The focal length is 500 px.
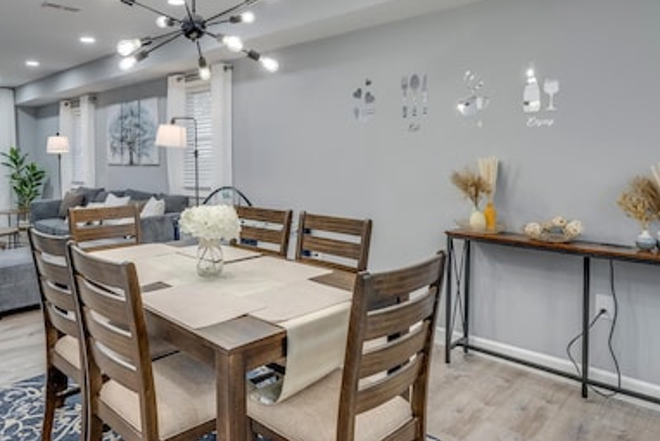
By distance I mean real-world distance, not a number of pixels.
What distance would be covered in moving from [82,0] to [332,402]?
3738 millimetres

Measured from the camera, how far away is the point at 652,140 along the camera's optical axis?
2.95 metres

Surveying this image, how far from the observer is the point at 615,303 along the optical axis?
10.5 feet

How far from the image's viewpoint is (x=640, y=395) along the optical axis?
122 inches

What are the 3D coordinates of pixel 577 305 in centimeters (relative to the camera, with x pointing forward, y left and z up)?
(332, -145, -48)

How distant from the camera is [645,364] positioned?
10.3ft

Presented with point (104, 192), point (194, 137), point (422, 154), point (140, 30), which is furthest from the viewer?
point (104, 192)

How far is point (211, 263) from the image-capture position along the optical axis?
234cm

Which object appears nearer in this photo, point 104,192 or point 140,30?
point 140,30

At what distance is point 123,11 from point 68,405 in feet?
10.5

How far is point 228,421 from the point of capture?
157 centimetres

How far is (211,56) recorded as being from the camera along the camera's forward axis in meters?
4.71

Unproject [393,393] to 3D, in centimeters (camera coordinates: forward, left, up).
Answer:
(165, -18, -52)

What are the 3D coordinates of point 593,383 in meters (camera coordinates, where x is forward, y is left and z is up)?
(3.25, -1.48, -0.91)

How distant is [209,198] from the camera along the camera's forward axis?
493 cm

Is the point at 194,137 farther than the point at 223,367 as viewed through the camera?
Yes

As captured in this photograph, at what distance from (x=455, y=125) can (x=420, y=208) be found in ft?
2.14

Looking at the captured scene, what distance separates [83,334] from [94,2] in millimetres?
3239

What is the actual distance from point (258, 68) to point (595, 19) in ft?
9.35

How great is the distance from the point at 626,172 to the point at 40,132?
908cm

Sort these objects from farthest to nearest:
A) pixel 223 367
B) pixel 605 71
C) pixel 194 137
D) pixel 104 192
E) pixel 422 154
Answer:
pixel 104 192
pixel 194 137
pixel 422 154
pixel 605 71
pixel 223 367

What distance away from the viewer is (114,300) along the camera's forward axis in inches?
60.7

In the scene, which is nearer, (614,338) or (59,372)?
(59,372)
